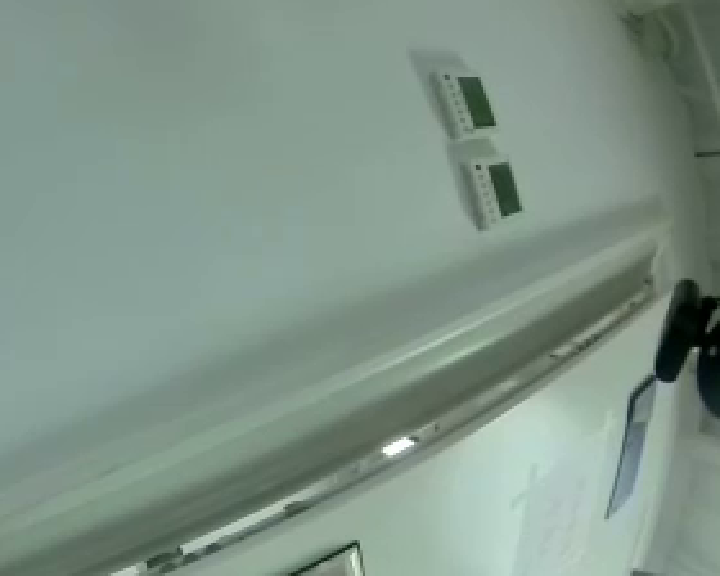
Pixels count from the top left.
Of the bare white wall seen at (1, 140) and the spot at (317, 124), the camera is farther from the spot at (317, 124).
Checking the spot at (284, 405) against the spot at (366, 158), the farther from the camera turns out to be the spot at (366, 158).
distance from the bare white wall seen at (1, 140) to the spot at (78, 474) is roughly 30.6 cm
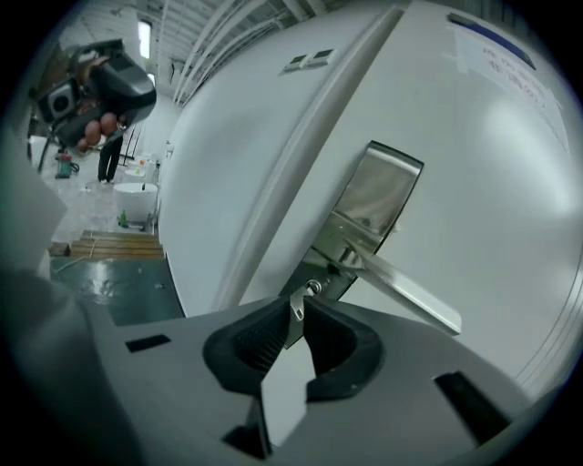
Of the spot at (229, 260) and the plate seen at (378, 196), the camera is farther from the spot at (229, 260).
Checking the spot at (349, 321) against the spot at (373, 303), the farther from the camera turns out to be the spot at (373, 303).
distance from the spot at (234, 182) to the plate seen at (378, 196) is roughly 37.3 cm
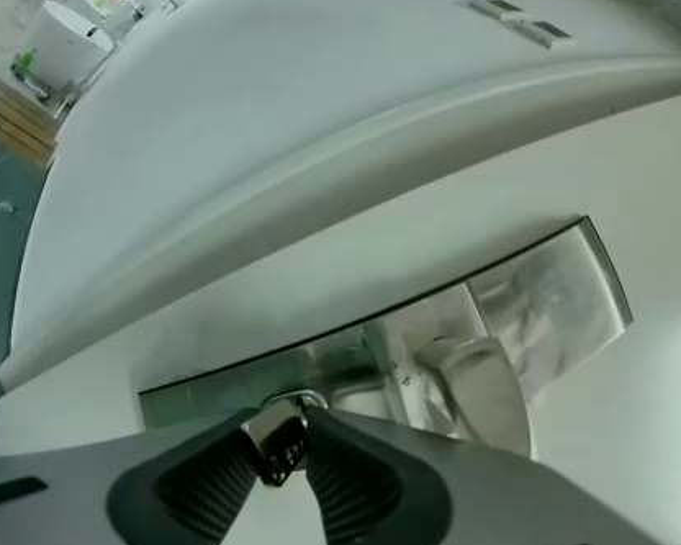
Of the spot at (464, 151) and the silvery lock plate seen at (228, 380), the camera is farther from the spot at (464, 151).
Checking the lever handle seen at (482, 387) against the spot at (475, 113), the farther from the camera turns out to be the spot at (475, 113).
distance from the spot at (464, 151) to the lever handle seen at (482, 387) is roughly 18.1 cm
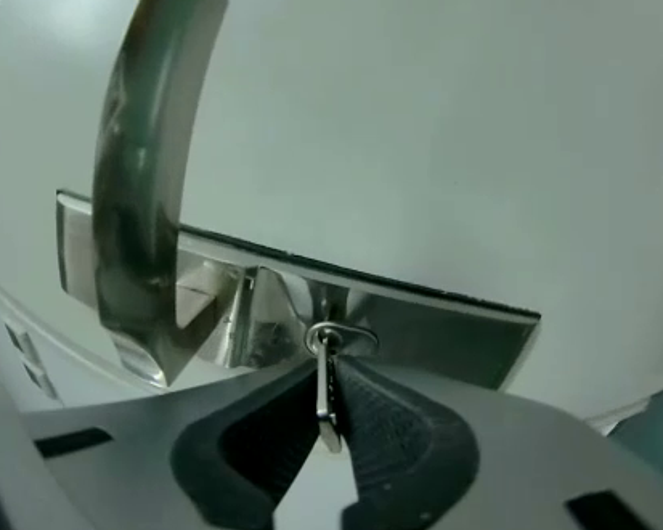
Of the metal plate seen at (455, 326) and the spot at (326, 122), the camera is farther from the metal plate seen at (455, 326).
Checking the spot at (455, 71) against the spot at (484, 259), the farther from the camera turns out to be the spot at (484, 259).
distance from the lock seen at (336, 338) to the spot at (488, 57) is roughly 18.1 cm
